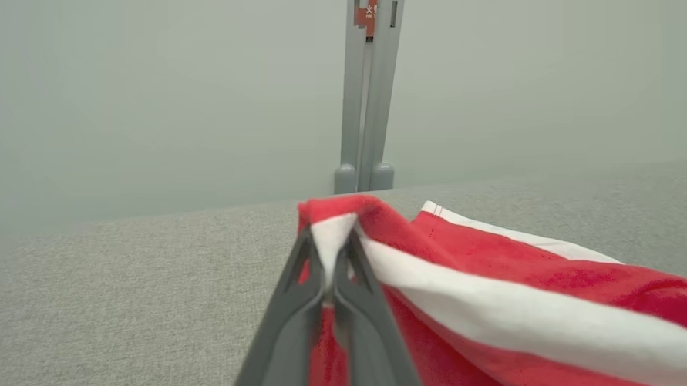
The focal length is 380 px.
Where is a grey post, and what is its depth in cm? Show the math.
Location: (366, 67)
Edges: (344, 70), (394, 73)
Span in the image = √((394 - 344)² + (73 - 70)²) = 50 px
Real span ≈ 8.1 cm
Depth = focal length × real span / span in the image = 380 × 8.1 / 50 = 61.6 cm
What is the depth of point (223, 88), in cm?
56.1
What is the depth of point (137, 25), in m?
0.490
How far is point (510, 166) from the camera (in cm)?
74.0
